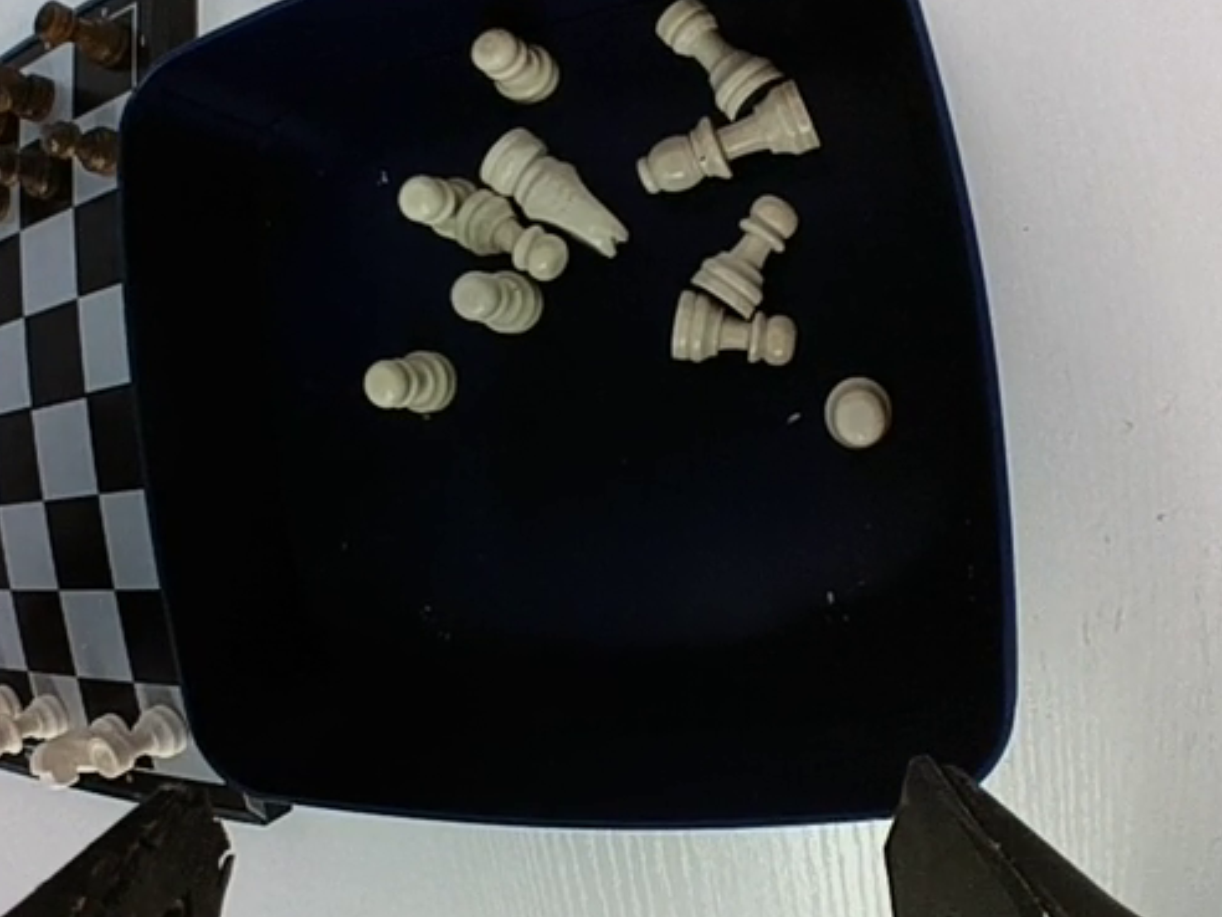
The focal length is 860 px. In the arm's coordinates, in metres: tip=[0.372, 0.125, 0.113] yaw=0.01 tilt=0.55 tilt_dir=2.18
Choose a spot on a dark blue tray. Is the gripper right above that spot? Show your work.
Dark blue tray: pixel (609, 592)
Going straight down, the gripper lands at: (710, 608)
Gap right in the image ~ -0.025 m
Gap up in the image ~ 0.002 m
Image right, in the arm's axes = (cos(yaw), sin(yaw)) = (cos(0.01), sin(0.01)) = (1.000, 0.010)
Image up, in the arm's axes = (-sin(yaw), cos(yaw)) = (-0.010, 1.000)
Move = gap right * image right + gap up * image up = -0.025 * (1.000, 0.010) + 0.002 * (-0.010, 1.000) = (-0.025, 0.002) m
Goal = tip + move = (0.372, 0.125) + (-0.025, 0.002) = (0.347, 0.127) m
Distance to move = sqrt((-0.025)**2 + 0.002**2) = 0.025 m
Lined up (within 0.02 m)? 0.025 >= 0.02, so no
